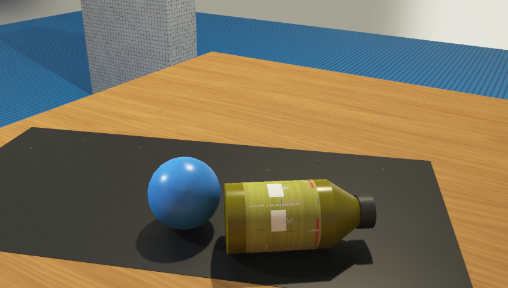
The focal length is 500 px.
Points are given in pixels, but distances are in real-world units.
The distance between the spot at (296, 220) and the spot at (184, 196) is 9.9 cm.
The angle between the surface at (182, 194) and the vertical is 27°.
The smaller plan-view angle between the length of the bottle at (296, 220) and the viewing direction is 83°.
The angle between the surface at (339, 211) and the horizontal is 62°.
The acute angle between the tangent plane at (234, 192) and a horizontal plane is 13°.
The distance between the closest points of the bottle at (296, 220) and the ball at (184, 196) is 0.4 cm.
